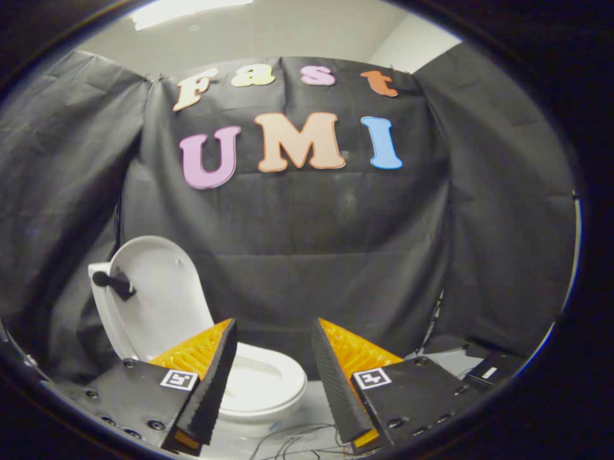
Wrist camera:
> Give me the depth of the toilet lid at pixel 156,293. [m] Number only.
0.468
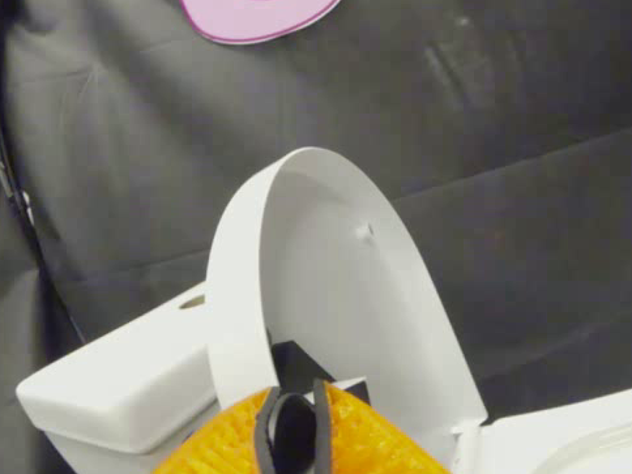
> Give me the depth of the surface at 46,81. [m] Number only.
0.542
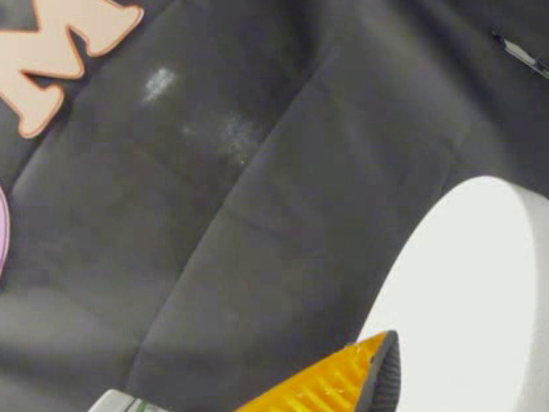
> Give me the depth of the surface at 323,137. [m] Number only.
0.790
